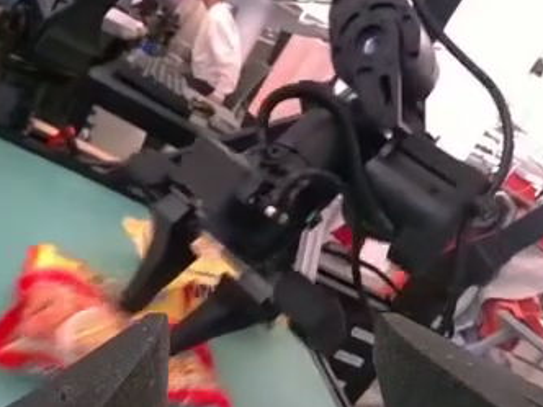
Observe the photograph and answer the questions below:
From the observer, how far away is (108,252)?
0.45 meters

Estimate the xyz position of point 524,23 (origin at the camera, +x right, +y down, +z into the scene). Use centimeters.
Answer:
(151.2, -107.7, 341.2)

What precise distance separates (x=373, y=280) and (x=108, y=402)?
0.75 m

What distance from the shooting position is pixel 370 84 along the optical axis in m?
0.34

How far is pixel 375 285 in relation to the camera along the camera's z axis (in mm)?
778

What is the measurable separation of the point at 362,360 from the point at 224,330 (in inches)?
17.09

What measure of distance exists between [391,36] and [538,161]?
3.60 m

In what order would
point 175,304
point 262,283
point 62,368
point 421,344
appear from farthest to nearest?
point 175,304, point 262,283, point 62,368, point 421,344

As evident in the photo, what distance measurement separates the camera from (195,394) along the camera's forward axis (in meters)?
0.31

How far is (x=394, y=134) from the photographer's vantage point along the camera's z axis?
343 millimetres

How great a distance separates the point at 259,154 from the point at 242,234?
55 millimetres

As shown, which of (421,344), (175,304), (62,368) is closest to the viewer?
(421,344)

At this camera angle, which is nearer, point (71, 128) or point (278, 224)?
point (278, 224)

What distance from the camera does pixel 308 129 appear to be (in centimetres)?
36.1

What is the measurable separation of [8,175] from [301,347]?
0.32 m

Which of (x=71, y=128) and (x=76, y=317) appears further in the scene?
(x=71, y=128)

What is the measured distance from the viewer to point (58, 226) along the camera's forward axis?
0.45 meters

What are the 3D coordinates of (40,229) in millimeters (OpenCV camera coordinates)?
(-191, 21, 421)

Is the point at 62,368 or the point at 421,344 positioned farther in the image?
the point at 62,368

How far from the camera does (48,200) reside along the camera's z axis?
0.48 meters

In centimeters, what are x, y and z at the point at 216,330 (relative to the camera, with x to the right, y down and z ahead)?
(-3.5, 8.1, 33.1)

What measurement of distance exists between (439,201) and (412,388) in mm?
250

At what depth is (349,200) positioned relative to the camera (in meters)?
0.35
